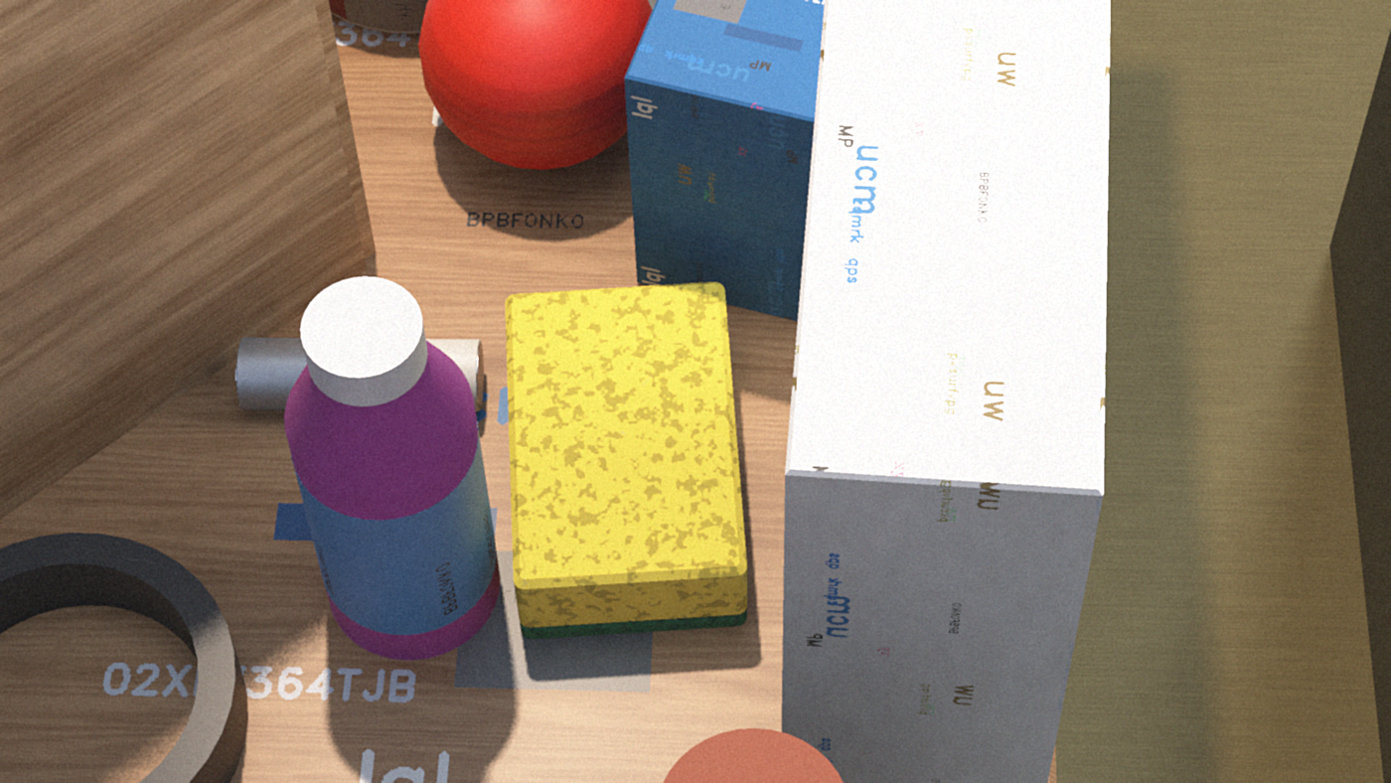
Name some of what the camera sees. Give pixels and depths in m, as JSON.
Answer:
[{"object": "bottle", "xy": [391, 474], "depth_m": 0.729}]

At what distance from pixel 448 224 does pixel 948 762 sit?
0.365 m

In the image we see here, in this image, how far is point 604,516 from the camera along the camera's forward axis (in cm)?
79.5

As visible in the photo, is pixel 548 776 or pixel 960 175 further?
pixel 548 776

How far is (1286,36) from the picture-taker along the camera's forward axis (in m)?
1.913

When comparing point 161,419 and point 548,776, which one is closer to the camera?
point 548,776

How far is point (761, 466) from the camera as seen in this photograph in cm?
84.0

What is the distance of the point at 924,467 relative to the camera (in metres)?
0.484

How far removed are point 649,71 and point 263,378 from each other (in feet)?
0.482

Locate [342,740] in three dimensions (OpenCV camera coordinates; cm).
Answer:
(-9.7, 9.6, 79.4)

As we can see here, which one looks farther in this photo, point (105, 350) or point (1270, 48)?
point (1270, 48)

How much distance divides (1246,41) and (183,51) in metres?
1.268

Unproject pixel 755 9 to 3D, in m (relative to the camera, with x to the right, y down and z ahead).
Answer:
(0.017, -0.106, 0.805)

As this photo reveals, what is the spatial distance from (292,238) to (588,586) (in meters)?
0.143

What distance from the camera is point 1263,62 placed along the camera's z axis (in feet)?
6.237

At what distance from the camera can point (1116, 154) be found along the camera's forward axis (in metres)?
1.862

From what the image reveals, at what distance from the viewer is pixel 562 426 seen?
811mm

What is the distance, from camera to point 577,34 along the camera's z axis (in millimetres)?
850
